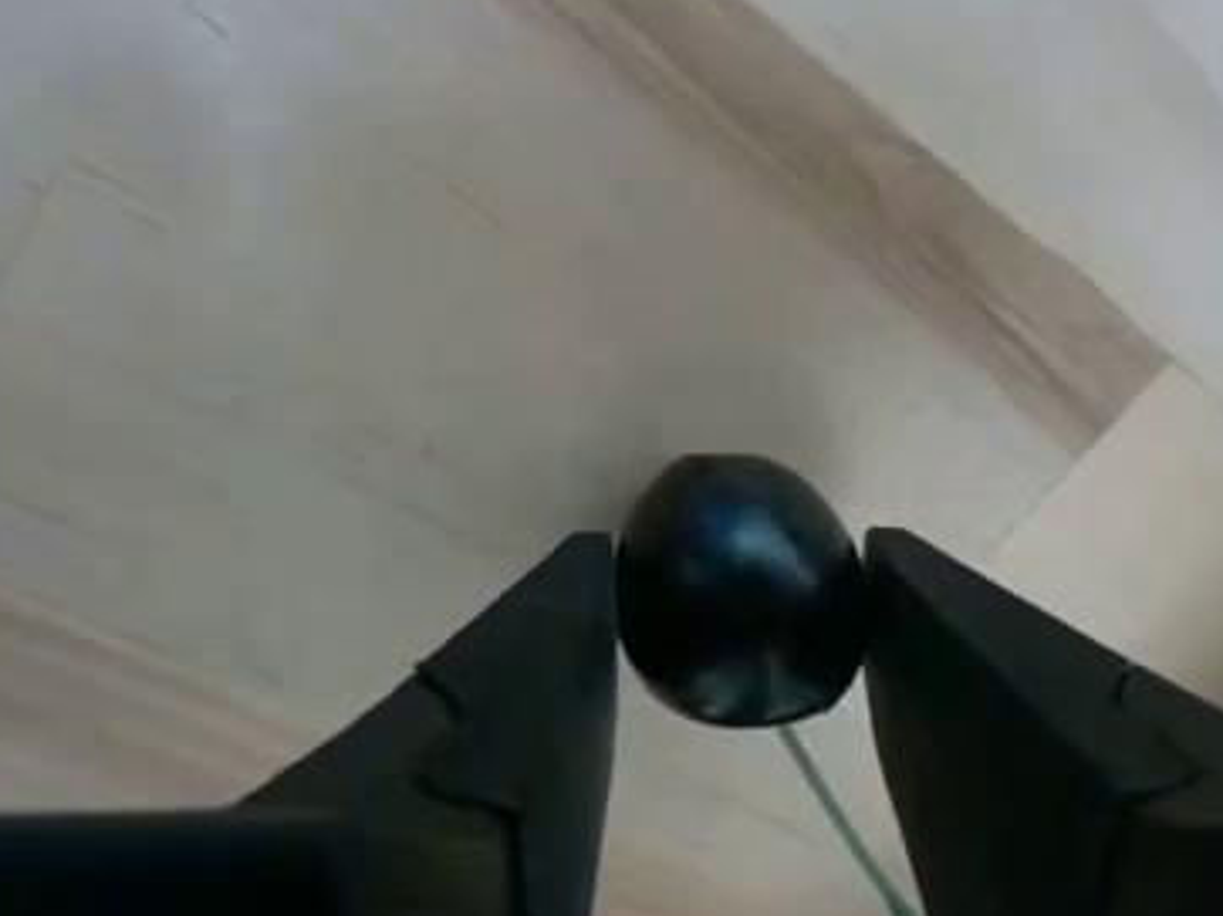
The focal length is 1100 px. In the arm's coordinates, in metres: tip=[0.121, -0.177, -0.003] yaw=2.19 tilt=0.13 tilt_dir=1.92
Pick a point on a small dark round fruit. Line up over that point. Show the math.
Small dark round fruit: at (738, 586)
Where the gripper would land: (765, 593)
Gap right in the picture: about -0.004 m
Gap up in the picture: about 0.005 m
Picture right, in the arm's axes = (cos(yaw), sin(yaw)) = (cos(2.19), sin(2.19)) = (-0.580, 0.814)
Picture up, in the arm's axes = (-sin(yaw), cos(yaw)) = (-0.814, -0.580)
Move = gap right * picture right + gap up * picture up = -0.004 * (-0.580, 0.814) + 0.005 * (-0.814, -0.580) = (-0.002, -0.006) m
Target = tip + move = (0.121, -0.177) + (-0.002, -0.006) = (0.119, -0.183) m
Length of the move = sqrt((-0.002)^2 + (-0.006)^2) = 0.006 m
Lined up to begin with (within 0.02 m)? 0.006 < 0.02, so yes
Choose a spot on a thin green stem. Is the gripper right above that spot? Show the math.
Thin green stem: at (849, 819)
Where the gripper would land: (765, 593)
Gap right in the picture: about 0.016 m
Gap up in the picture: about -0.042 m
Picture right, in the arm's axes = (cos(yaw), sin(yaw)) = (cos(2.19), sin(2.19)) = (-0.580, 0.814)
Picture up, in the arm's axes = (-sin(yaw), cos(yaw)) = (-0.814, -0.580)
Move = gap right * picture right + gap up * picture up = 0.016 * (-0.580, 0.814) + (-0.042) * (-0.814, -0.580) = (0.025, 0.037) m
Target = tip + move = (0.121, -0.177) + (0.025, 0.037) = (0.146, -0.140) m
Length of the move = sqrt(0.025^2 + 0.037^2) = 0.045 m
Lined up (within 0.02 m)? 0.045 >= 0.02, so no
